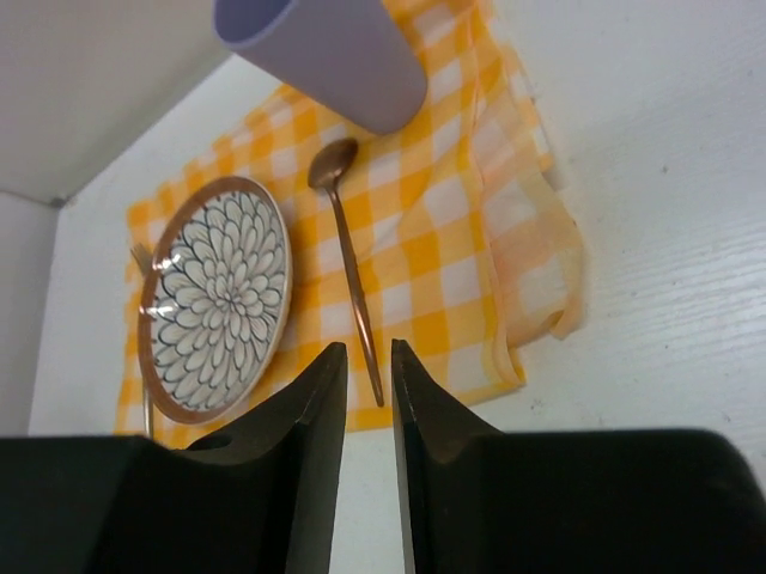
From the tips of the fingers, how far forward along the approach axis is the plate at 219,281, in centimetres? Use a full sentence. The along-axis distance from the fingertips to the plate at 219,281 works out to 19.7 cm.
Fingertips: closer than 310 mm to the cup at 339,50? Yes.
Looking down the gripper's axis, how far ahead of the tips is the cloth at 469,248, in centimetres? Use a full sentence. The remaining forward travel before the fingers are even with the cloth at 469,248 is 10.9 cm.
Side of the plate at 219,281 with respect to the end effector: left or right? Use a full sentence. The side of the gripper that the plate at 219,281 is on is the left.
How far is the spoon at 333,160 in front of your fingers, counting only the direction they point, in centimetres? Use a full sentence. The along-axis distance from the fingertips to the spoon at 333,160 works out to 22.2 cm.
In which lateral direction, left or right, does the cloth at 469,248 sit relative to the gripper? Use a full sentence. The lateral correction needed for the cloth at 469,248 is to the right.
